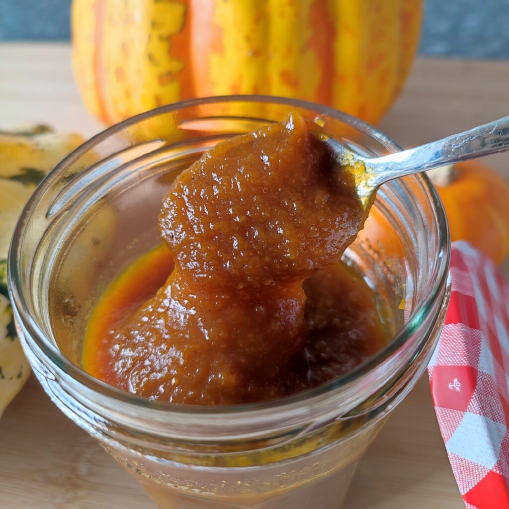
**Looking at the picture, what's the actual width of the jar rim?**
Roughly 7.9 cm.

**distance camera the jar rim**
Roughly 15.9 cm.

